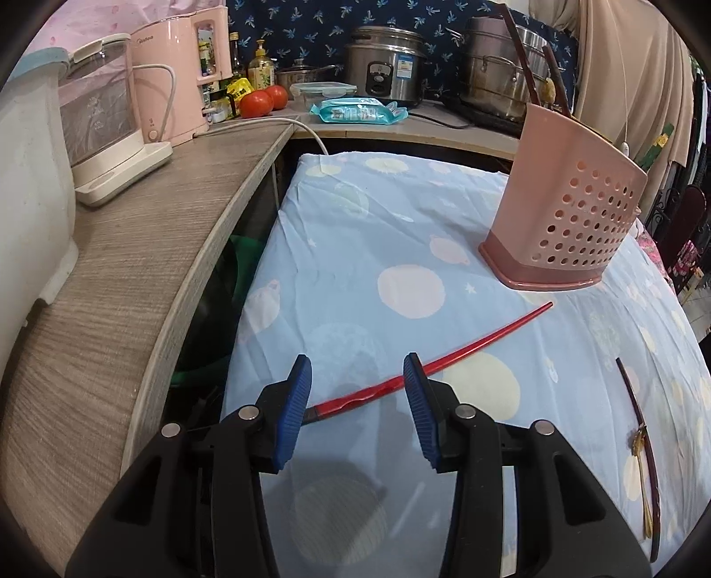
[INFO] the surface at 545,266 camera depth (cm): 19
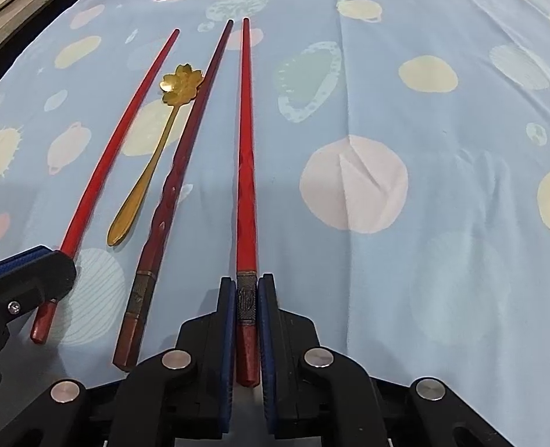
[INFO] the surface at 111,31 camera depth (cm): 28
